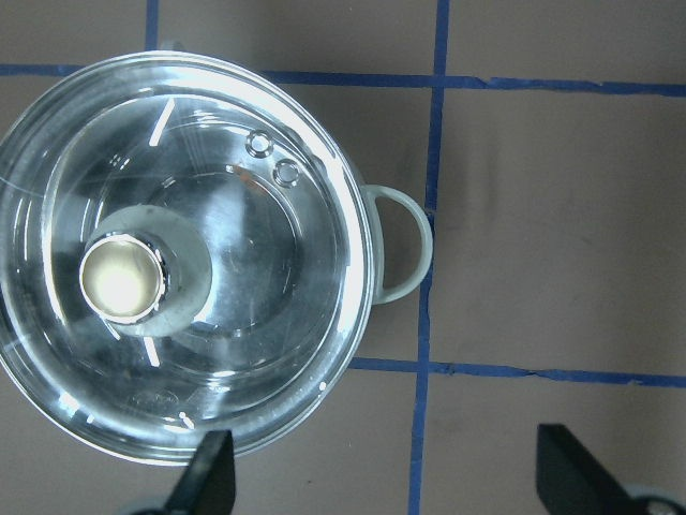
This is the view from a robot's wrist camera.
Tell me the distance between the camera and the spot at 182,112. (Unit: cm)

31.8 centimetres from the camera.

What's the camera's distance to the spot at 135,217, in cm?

That's 25.4 centimetres.

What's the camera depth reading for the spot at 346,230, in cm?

Around 29.6 centimetres.

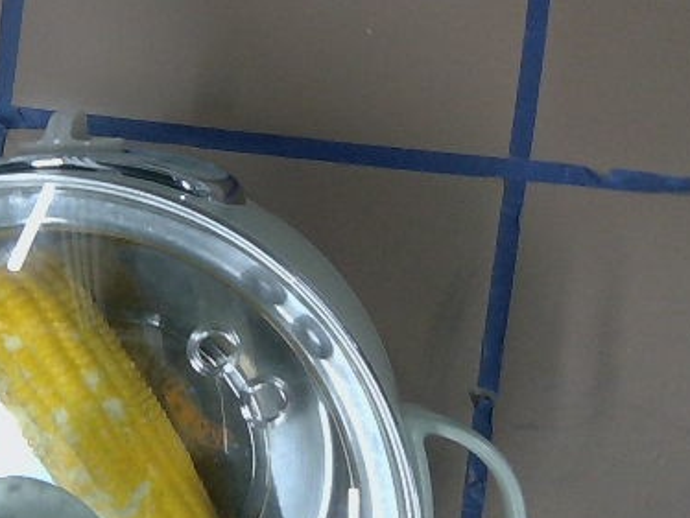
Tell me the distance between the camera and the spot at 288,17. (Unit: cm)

39.0 centimetres from the camera.

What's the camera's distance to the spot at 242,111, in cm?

That's 39.2 centimetres.

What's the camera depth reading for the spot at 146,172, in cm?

Around 27.8 centimetres.

